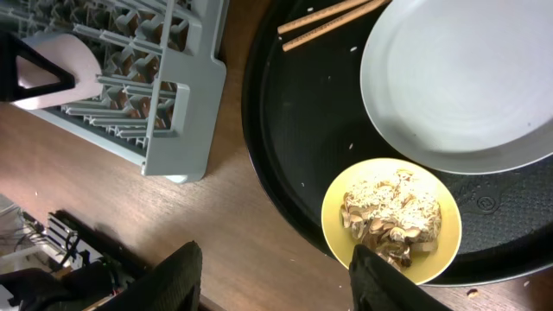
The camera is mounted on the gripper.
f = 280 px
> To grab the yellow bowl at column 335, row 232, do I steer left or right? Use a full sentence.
To center on the yellow bowl at column 335, row 232, the arm must translate right.
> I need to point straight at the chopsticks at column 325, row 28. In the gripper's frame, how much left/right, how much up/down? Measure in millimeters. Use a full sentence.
To line the gripper up with the chopsticks at column 325, row 28 in its own frame, it should move 55 mm to the right and 69 mm up.
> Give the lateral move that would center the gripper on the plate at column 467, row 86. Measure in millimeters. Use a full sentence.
The sideways correction needed to align the end effector with the plate at column 467, row 86 is 179 mm to the right.
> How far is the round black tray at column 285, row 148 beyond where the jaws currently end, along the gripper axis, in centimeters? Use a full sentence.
The approach-axis offset between the TCP and the round black tray at column 285, row 148 is 24.4 cm.
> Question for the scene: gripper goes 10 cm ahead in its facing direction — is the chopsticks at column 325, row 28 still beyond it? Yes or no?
yes
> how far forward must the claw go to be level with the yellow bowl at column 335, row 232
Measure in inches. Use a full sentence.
Only counting the approach direction, the yellow bowl at column 335, row 232 is forward of the fingertip plane by 6.3 in.
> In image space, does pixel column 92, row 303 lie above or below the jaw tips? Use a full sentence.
In the photo, pixel column 92, row 303 is below the jaw tips.
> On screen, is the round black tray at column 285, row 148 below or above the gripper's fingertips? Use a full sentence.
The round black tray at column 285, row 148 appears above the gripper's fingertips in the frame.
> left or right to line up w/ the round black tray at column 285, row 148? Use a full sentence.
For alignment with the round black tray at column 285, row 148, the direction of travel is right.
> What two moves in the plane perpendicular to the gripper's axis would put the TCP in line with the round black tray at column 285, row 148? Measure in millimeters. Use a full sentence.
In the gripper's frame, pointing the fingers straight at the round black tray at column 285, row 148 calls for a shift of 12 mm to the right and 64 mm down.
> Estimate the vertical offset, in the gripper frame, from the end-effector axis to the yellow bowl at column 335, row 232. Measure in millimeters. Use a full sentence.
In the gripper's own frame, the vertical correction needed to align with the yellow bowl at column 335, row 232 is 123 mm down.
